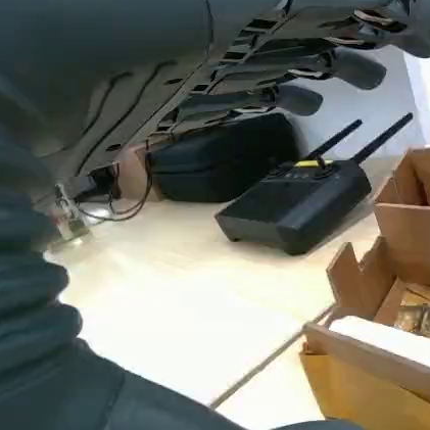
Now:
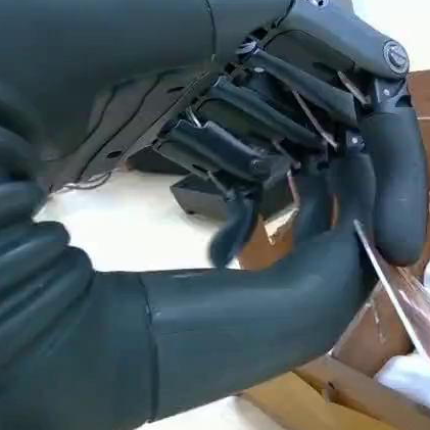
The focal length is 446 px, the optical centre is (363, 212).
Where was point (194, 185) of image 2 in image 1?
[241, 213]
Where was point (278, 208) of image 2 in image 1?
[328, 233]
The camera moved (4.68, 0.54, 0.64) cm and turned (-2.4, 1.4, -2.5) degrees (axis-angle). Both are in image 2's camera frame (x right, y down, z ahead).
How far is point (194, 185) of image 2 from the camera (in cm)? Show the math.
Match in image 1: (241, 213)
Lens distortion: small
With the camera's turn undone = (241, 213) rotated by (2.4, -1.4, 2.5) degrees = (230, 189)
Shift in x = 230 - 194 = 36 px
Pixels from centre = 230 - 363 = -133 px
Depth = (focal length * move right - pixels from centre * move ahead) / shift = (446 * 4.68 - (-133) * 0.64) / 36 = (2087.28 - (-85.12)) / 36 = 2172.4 / 36 = 60.3 cm
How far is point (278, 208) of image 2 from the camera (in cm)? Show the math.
Match in image 1: (328, 233)
Lens distortion: small
With the camera's turn undone = (328, 233) rotated by (2.4, -1.4, 2.5) degrees = (317, 213)
Shift in x = 317 - 278 = 39 px
Pixels from centre = 317 - 363 = -46 px
Depth = (focal length * move right - pixels from centre * move ahead) / shift = (446 * 4.68 - (-46) * 0.64) / 39 = (2087.28 - (-29.44)) / 39 = 2116.72 / 39 = 54.3 cm
